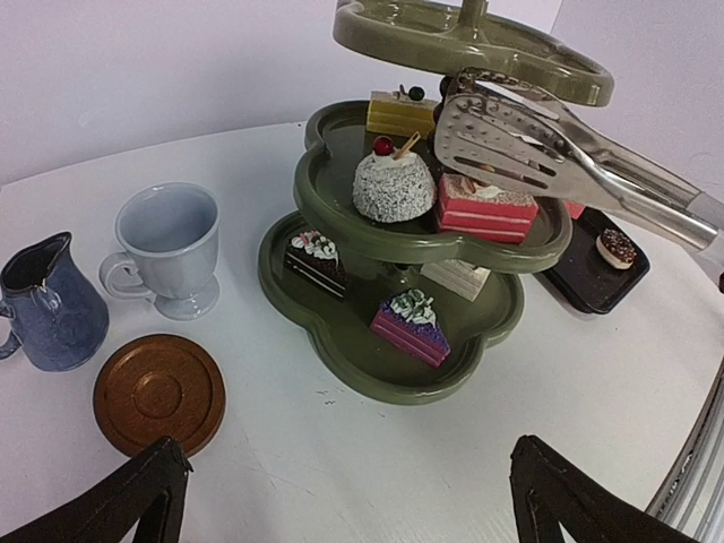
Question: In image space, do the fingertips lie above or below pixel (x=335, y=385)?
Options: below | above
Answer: below

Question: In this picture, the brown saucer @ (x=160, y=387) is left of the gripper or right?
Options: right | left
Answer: left

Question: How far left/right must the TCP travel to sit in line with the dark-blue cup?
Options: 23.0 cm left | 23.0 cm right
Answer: 23.0 cm left

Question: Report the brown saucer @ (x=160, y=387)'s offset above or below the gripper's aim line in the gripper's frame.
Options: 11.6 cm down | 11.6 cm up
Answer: 11.6 cm down

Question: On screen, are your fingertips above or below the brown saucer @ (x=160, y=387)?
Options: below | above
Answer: below

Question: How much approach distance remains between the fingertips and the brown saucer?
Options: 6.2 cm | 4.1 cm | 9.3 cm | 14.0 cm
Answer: 14.0 cm

